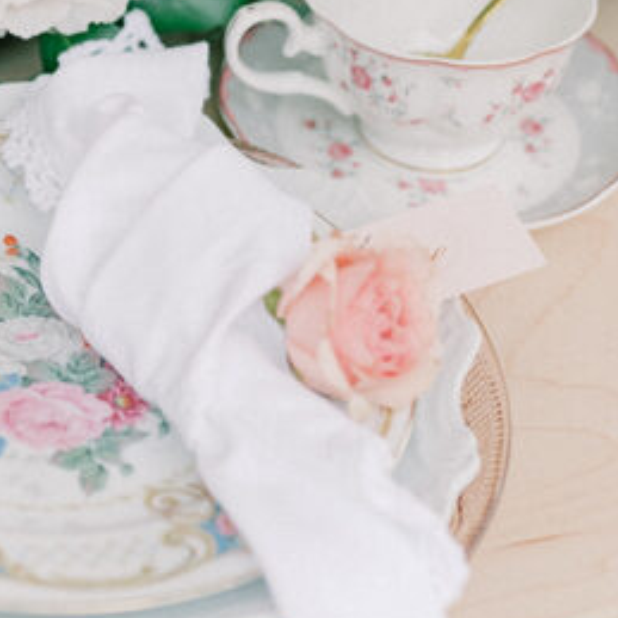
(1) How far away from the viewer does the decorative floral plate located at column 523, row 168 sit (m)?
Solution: Around 1.251 m.
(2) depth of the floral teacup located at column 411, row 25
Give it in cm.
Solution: Around 127.0 cm.
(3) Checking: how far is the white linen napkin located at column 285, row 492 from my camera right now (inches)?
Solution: Around 41.2 in.
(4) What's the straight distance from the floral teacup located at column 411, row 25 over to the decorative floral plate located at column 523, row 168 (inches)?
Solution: Around 2.6 in.
